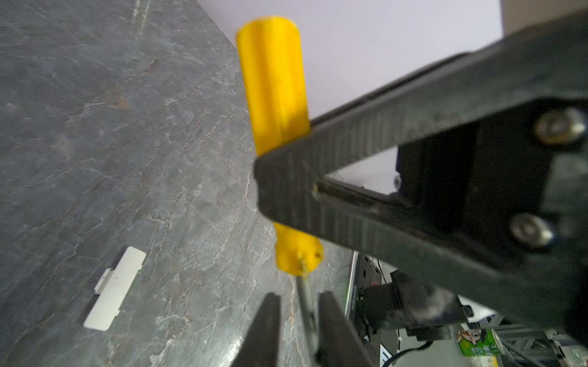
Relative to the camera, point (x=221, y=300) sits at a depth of 22cm.
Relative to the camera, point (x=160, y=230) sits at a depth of 22cm.
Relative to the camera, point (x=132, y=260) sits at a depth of 19cm.
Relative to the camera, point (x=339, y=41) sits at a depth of 43cm.
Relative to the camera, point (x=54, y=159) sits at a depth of 19cm.
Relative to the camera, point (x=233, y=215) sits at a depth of 28cm.
